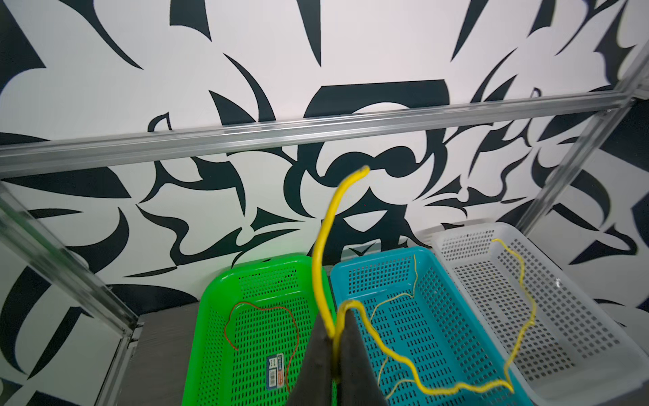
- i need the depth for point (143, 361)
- Around 0.468 meters
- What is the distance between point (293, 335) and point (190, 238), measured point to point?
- Around 0.296 meters
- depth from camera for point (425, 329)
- Around 0.526 meters
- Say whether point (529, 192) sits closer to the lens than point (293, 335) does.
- No
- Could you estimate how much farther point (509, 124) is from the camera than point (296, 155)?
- Around 0.097 meters
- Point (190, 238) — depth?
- Around 0.471 meters
